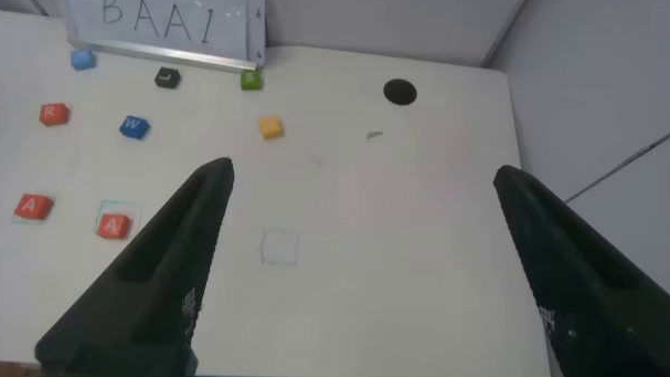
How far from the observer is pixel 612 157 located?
416 millimetres

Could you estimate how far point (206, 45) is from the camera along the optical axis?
60.2 centimetres

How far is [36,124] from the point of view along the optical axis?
0.55m

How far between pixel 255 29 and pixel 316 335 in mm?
472

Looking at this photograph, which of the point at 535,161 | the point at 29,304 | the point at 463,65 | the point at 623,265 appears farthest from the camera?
the point at 463,65

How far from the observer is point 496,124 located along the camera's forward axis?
0.61 meters

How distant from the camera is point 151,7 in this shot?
57.5 centimetres

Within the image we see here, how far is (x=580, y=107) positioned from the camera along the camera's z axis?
0.47 metres

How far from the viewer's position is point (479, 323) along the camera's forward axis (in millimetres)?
467

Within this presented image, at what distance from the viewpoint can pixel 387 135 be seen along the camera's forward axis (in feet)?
1.92

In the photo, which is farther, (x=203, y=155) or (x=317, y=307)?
(x=203, y=155)

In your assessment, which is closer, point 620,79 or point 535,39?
point 620,79

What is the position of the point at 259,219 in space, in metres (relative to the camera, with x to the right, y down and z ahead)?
(-0.106, 0.044, 0.510)

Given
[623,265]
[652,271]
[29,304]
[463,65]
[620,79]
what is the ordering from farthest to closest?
[463,65] → [29,304] → [620,79] → [652,271] → [623,265]

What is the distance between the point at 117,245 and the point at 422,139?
47.5 centimetres

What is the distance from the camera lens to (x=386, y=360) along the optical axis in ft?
1.45

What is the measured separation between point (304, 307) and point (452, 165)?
1.033ft

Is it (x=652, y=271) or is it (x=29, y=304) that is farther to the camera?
(x=29, y=304)

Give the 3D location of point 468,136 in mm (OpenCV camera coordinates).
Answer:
(222, -86, 595)

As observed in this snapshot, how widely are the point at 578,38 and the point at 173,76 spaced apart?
603 mm

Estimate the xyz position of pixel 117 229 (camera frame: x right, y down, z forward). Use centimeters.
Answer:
(-29.0, 5.5, 47.5)

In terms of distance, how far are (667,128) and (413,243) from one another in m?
0.30

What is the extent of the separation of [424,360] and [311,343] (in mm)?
142
